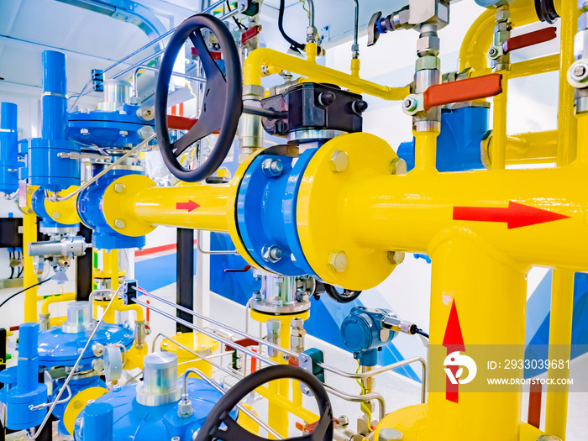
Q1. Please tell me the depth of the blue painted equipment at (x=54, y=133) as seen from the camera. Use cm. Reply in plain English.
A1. The blue painted equipment at (x=54, y=133) sits 151.4 centimetres from the camera.

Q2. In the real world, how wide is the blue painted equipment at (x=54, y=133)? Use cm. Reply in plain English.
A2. The real width of the blue painted equipment at (x=54, y=133) is roughly 13.0 centimetres.

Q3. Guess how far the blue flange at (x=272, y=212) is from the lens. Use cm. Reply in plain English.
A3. From where the picture was taken, the blue flange at (x=272, y=212) is about 91.2 centimetres away.

